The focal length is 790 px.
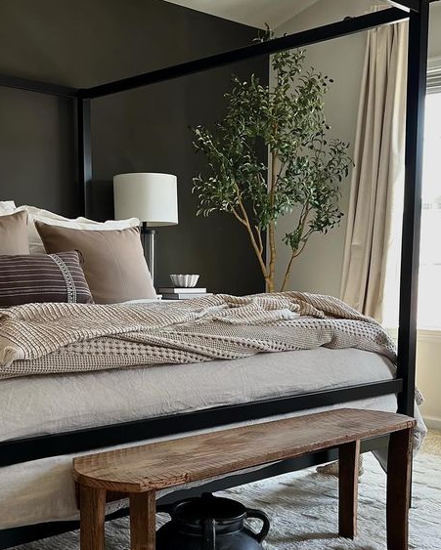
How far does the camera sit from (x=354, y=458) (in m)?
2.56

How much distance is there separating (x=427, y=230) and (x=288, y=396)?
2388 millimetres

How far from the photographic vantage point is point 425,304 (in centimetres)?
463

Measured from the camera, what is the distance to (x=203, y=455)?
1978mm

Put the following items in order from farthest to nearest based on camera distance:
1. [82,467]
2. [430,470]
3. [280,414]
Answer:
[430,470], [280,414], [82,467]

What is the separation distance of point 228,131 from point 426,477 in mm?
2390

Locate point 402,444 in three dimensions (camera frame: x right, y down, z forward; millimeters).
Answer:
(579, 541, 2468)

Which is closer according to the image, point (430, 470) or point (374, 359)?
point (374, 359)

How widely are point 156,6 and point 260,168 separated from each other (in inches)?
46.2

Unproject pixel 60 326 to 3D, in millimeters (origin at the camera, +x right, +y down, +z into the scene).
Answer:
(-424, 138, 2097)

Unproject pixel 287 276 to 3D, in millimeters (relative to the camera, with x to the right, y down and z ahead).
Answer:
(433, 14, 5043)

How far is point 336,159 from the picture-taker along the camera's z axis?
488 centimetres

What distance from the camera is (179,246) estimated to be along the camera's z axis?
16.3 ft

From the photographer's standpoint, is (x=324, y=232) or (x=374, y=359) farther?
(x=324, y=232)

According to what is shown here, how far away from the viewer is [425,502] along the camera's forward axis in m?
3.01

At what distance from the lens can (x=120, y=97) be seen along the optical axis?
4675mm

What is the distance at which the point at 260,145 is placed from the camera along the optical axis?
5387 millimetres

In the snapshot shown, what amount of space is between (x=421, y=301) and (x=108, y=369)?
2955 mm

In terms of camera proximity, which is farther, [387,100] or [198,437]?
[387,100]

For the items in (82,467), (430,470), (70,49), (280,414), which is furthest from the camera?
(70,49)

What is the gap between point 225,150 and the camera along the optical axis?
4.74 meters

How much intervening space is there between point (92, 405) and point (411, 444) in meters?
1.11

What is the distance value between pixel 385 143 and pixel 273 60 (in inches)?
38.5
